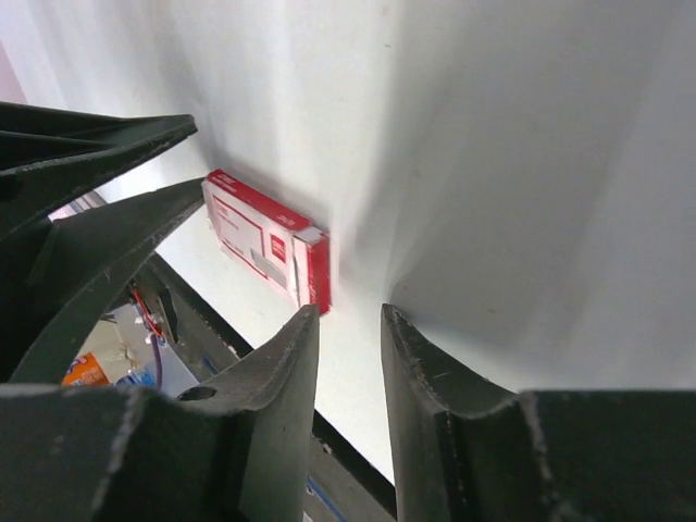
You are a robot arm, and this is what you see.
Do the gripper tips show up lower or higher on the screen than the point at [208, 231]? lower
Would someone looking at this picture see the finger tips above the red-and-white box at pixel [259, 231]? no
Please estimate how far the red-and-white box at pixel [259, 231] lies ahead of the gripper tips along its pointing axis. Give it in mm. 41 mm
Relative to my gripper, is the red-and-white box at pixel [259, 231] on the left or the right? left
